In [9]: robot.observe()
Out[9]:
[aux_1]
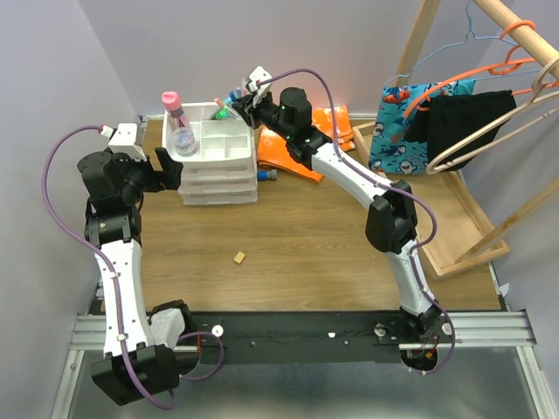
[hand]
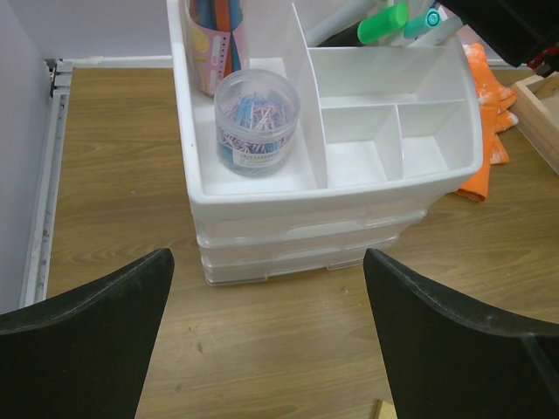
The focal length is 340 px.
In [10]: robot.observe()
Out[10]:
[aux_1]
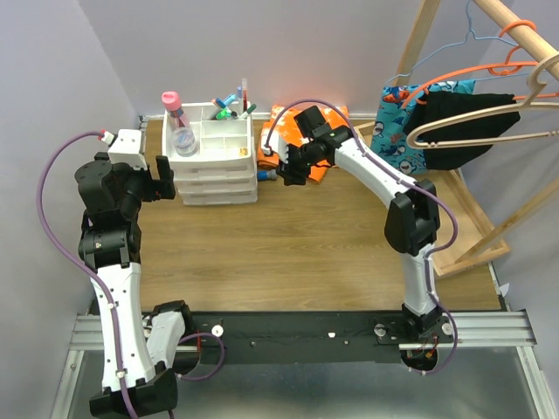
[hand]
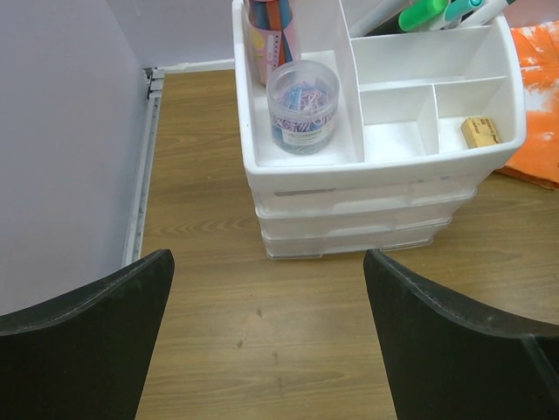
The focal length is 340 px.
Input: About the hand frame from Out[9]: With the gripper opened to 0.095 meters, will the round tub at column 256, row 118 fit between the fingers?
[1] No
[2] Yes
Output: 2
